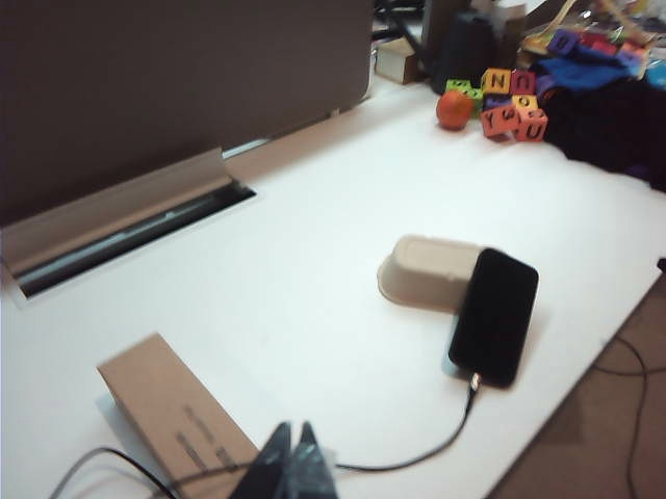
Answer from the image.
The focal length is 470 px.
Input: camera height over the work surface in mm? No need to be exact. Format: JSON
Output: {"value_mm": 463}
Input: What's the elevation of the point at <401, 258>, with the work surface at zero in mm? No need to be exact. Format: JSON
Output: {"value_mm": 50}
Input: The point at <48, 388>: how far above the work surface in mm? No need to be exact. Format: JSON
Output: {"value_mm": 0}
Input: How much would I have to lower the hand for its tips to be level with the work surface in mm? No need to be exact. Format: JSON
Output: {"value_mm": 373}
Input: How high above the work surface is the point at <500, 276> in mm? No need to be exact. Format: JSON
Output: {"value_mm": 63}
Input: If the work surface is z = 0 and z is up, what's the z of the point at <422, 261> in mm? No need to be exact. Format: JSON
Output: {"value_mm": 50}
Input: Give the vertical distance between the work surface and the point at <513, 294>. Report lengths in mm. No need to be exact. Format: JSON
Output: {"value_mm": 50}
